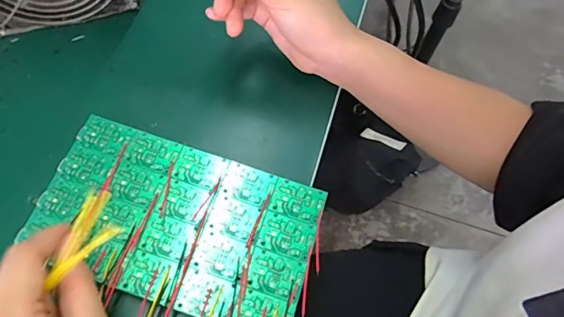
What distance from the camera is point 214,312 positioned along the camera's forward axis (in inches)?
10.43

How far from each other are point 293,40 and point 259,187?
105 mm

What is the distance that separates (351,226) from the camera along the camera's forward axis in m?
1.113

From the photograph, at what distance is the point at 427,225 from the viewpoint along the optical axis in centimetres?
113.0

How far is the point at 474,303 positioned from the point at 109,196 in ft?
0.903

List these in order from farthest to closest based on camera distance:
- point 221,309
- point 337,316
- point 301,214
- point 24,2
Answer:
point 337,316
point 24,2
point 301,214
point 221,309

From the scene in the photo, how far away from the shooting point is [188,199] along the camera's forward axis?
0.294 metres

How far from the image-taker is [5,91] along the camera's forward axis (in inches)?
12.90

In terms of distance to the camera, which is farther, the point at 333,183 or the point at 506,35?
the point at 506,35

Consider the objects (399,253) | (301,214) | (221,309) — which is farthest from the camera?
(399,253)

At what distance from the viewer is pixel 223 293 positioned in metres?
0.270

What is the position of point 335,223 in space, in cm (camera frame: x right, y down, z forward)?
(12.9, 16.0, 111.0)

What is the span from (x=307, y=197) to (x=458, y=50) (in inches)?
50.79

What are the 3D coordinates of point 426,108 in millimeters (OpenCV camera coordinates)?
(111, -39, 349)

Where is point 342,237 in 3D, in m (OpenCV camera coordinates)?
(0.145, 0.191, 1.096)

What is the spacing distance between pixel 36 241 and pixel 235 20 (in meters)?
0.186

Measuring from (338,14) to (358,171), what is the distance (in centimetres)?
74.8

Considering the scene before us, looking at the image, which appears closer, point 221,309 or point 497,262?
point 221,309

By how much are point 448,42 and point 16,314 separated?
4.715 feet

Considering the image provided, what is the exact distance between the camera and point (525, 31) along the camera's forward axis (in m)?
1.469

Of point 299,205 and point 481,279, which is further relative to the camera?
point 481,279

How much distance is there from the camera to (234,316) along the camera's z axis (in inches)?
10.45

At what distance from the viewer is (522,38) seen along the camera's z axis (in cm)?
146.5
